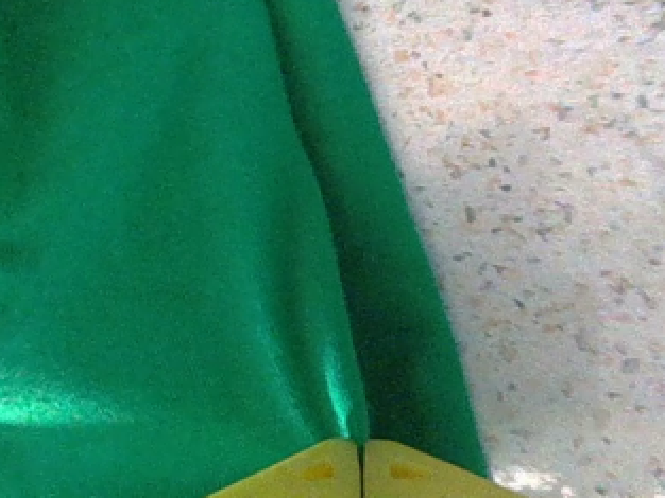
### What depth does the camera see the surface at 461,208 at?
Its depth is about 4.8 inches.

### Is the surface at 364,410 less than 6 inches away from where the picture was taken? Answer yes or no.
Yes

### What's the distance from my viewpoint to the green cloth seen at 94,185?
Looks like 5.5 inches.

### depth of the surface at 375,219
The camera is 5.0 inches from the surface at 375,219.

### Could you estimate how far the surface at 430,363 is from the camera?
About 5.0 inches from the camera.

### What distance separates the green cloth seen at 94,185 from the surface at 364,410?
roughly 3.1 inches

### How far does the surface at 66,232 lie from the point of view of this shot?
I'd say 5.6 inches.

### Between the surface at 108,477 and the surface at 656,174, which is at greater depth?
The surface at 108,477 is further.

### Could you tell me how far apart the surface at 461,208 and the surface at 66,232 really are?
3.6 inches or so.

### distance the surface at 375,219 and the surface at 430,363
Around 1.3 inches.

